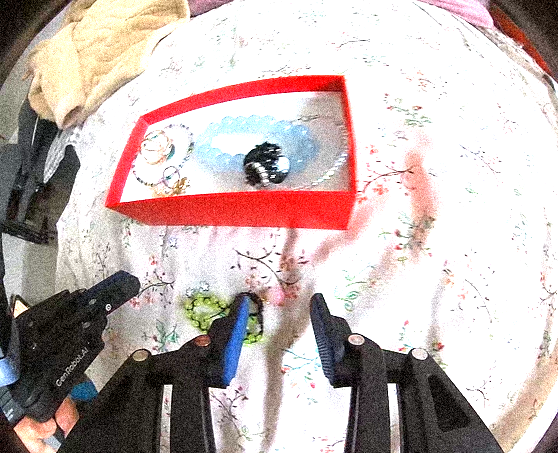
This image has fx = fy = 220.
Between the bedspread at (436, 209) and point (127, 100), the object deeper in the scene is point (127, 100).
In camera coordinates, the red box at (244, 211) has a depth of 123 millimetres.
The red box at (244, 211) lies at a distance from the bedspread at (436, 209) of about 131 millimetres.
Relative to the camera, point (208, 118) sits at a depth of 141 millimetres.
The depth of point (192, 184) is 134 millimetres.
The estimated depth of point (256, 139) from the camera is 130 millimetres.
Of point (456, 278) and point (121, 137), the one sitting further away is point (121, 137).
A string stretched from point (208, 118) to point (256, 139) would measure 51 millimetres.
